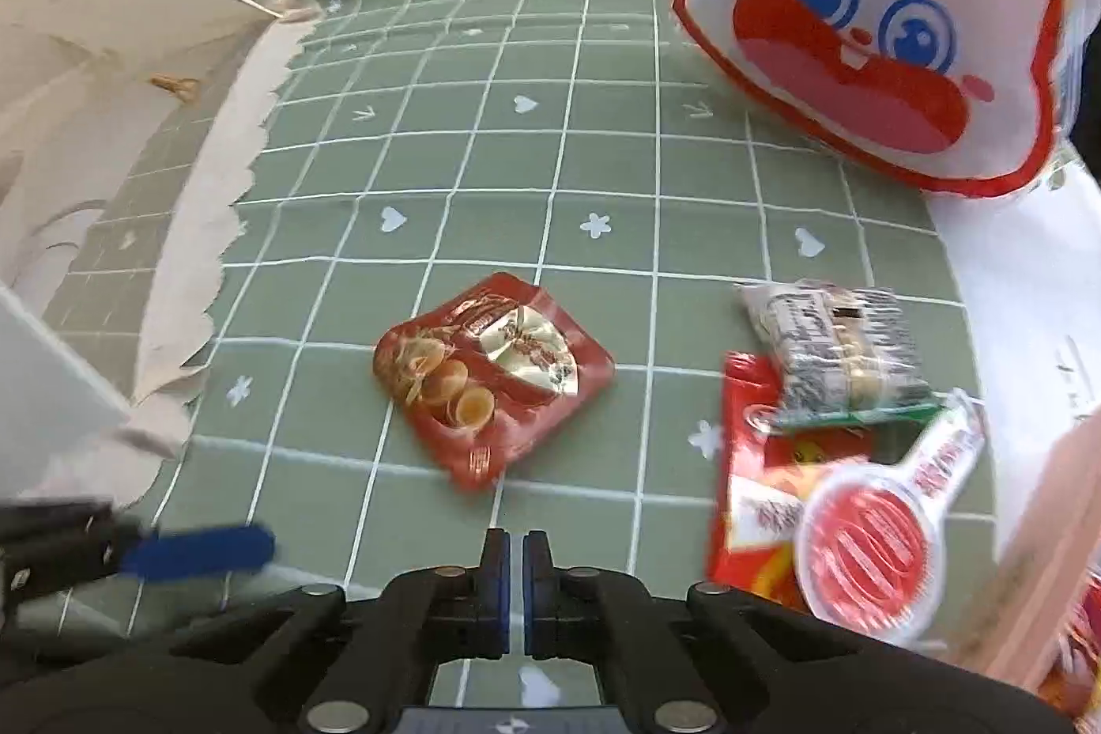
1. The red snack packet @ (493, 376) — how wide is it in reality?
Looks like 7.2 cm.
2. how far is it the red snack packet @ (493, 376) to the long red packet @ (750, 502)
Estimated: 10.0 cm.
3. Find the real distance, not the image one, between the round red-lidded cup @ (876, 549) and the big rabbit-face snack bag @ (876, 20).
About 21.6 cm.
4. From this vantage point, how far off is the long red packet @ (750, 502)?
Somewhere near 18.4 cm.
